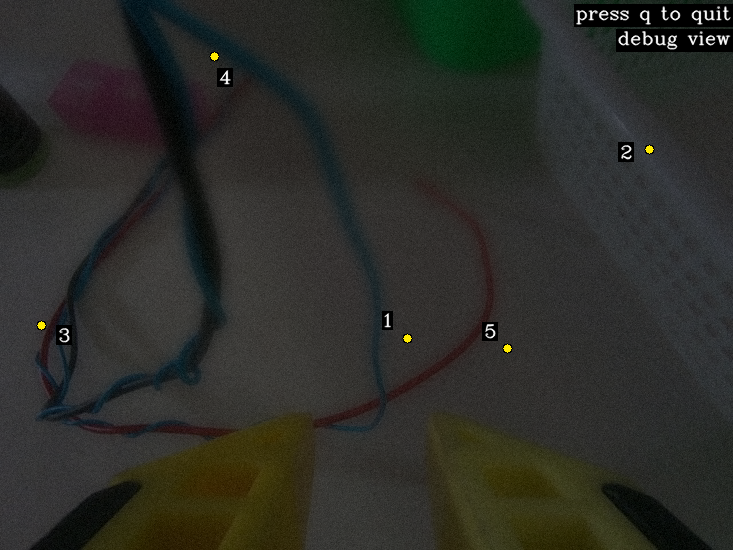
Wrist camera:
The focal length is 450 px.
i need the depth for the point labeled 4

31.5 cm

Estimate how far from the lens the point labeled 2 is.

15.2 cm

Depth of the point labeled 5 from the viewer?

23.0 cm

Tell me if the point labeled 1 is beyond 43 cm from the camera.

no

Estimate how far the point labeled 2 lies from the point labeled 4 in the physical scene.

28.2 cm

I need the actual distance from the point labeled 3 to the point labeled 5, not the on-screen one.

24.1 cm

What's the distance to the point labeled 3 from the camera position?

23.1 cm

